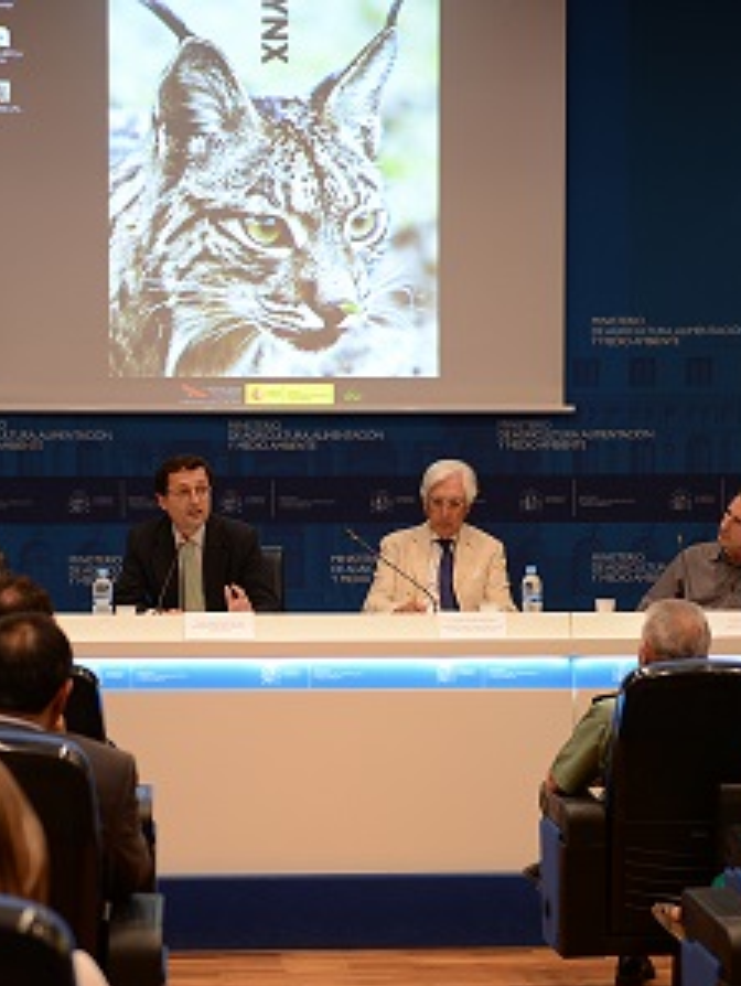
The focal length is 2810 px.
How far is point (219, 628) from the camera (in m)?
8.775
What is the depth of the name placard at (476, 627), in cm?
885.0
